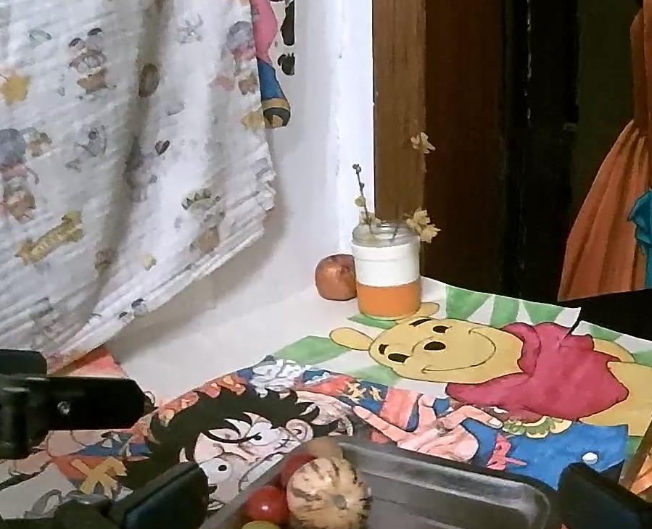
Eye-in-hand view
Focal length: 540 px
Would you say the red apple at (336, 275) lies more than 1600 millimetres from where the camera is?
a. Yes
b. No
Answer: b
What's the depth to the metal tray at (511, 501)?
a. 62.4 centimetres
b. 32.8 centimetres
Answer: b
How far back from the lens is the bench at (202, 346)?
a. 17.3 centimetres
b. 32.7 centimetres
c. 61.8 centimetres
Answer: c
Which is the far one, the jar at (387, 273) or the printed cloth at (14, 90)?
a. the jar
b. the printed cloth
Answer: a
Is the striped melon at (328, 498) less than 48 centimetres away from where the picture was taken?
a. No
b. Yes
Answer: b
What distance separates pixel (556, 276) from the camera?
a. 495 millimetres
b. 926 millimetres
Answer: b
